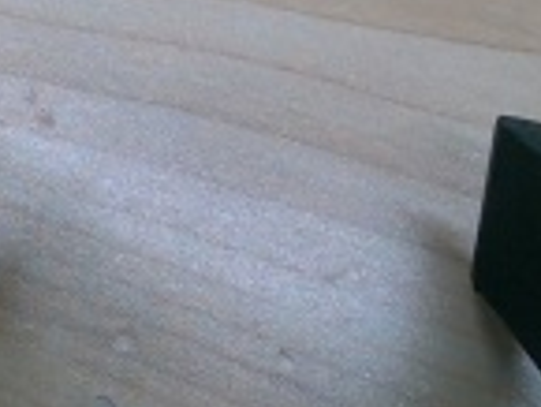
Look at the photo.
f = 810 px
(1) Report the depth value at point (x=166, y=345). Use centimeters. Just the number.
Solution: 10.2
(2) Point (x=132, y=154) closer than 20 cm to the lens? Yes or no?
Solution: Yes
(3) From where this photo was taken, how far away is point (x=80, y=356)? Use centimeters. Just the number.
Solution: 10.0
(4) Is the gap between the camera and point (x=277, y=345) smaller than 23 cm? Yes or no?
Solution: Yes
